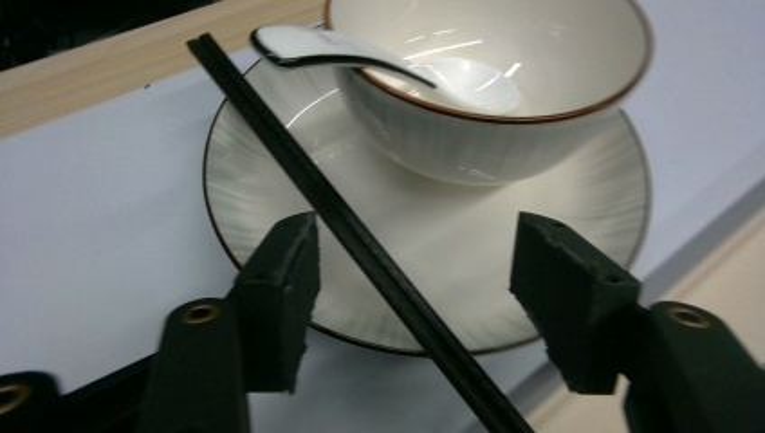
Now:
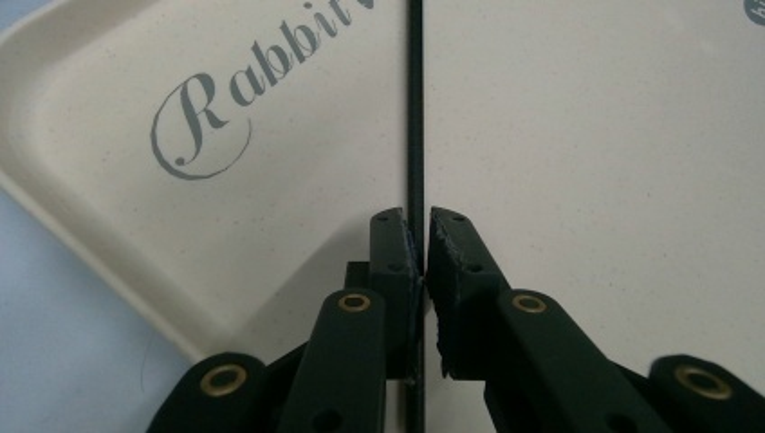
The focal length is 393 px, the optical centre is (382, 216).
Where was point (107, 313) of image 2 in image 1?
out of view
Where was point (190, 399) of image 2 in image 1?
on the gripper
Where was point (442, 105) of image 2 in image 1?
out of view
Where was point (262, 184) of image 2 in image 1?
out of view
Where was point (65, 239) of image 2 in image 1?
out of view
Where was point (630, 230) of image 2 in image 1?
out of view
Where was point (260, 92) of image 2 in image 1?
out of view
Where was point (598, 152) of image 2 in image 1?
out of view
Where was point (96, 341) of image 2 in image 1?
out of view
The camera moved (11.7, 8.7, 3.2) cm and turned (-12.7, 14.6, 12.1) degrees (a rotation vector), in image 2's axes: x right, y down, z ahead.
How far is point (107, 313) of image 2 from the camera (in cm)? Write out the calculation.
Match in image 1: out of view, so can't triangulate
Depth ≈ 10.2 cm
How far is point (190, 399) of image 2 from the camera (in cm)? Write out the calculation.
Match in image 1: it moves with the camera, so can't triangulate
Depth ≈ 5.2 cm
